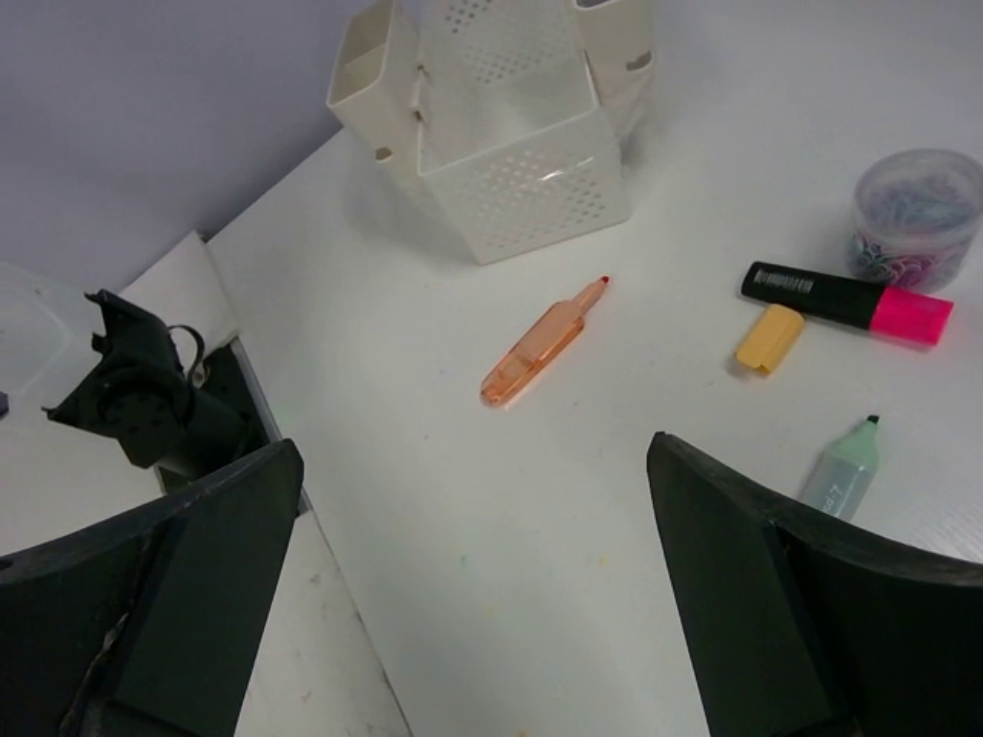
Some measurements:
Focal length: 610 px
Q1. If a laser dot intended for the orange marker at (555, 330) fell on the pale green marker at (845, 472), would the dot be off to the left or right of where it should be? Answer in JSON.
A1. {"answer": "right"}

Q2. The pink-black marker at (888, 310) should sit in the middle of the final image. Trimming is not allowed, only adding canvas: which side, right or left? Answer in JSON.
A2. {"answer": "right"}

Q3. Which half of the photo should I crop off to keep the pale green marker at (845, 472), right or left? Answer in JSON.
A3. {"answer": "left"}

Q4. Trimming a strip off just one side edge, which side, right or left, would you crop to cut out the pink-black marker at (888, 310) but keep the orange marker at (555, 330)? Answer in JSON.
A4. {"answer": "right"}

